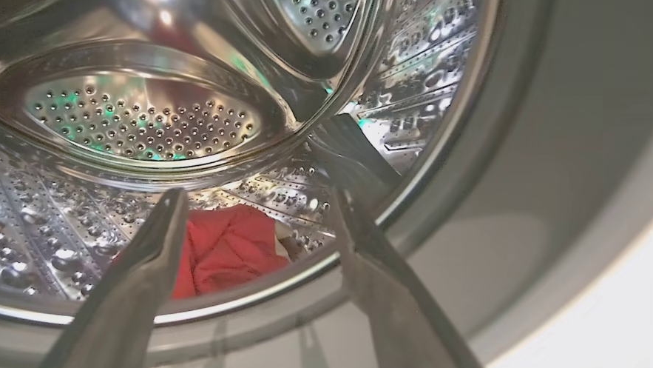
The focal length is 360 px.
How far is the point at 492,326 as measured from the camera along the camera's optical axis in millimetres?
143

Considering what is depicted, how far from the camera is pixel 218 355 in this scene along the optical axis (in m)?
0.20

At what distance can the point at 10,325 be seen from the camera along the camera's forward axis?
0.593 ft

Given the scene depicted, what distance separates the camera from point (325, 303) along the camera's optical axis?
20.4 cm

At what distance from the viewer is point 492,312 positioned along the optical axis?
0.469ft

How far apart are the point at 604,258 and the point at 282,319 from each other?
0.15m

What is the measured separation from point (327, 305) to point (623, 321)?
123 mm

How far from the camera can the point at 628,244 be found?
123mm

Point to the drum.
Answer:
(138,113)

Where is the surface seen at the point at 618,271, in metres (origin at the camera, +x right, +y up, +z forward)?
(0.095, -0.028, 0.133)

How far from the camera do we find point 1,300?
0.18 meters

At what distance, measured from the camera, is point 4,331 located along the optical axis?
0.580 ft

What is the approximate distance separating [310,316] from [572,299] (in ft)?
0.38

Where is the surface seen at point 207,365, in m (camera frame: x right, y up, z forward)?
(-0.064, -0.097, 0.194)

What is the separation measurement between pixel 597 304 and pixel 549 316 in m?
0.02

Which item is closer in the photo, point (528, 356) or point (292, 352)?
point (528, 356)
